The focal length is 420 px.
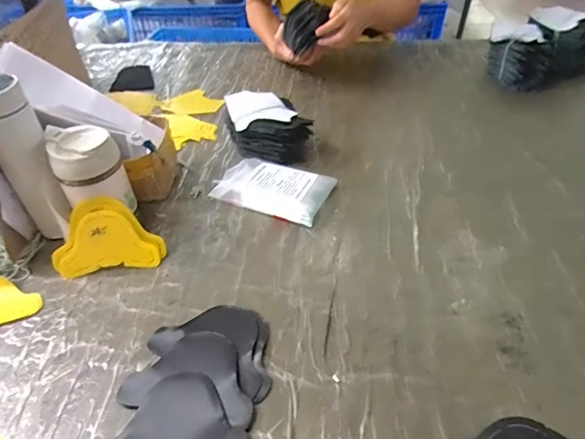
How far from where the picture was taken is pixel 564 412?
41.1cm

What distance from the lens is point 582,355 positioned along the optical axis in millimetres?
453

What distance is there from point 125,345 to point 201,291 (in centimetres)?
10.9

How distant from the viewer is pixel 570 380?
0.434m

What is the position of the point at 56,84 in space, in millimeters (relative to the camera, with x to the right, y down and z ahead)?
(-361, -207, 650)

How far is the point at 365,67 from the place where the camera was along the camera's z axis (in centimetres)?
100.2

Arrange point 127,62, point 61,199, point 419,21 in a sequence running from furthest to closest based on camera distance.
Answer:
point 419,21, point 127,62, point 61,199

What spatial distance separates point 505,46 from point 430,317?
0.644 metres

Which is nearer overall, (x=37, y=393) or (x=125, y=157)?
(x=37, y=393)

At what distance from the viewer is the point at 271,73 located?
0.992 meters

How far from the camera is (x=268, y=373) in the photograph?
456mm

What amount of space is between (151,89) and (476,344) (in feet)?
2.809

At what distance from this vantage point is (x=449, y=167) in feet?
2.318

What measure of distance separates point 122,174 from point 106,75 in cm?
59.7

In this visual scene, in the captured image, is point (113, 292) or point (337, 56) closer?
point (113, 292)

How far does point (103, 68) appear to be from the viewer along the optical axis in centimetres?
105.9

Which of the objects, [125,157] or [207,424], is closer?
[207,424]

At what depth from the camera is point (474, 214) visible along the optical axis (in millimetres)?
624

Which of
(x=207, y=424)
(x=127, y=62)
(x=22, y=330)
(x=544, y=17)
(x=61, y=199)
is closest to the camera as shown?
(x=207, y=424)

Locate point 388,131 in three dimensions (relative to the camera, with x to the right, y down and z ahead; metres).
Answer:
(0.180, -0.164, 0.793)

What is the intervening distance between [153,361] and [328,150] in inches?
18.53

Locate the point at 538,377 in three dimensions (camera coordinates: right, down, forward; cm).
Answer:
(25.5, 16.4, 44.0)

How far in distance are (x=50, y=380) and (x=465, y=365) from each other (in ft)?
1.469
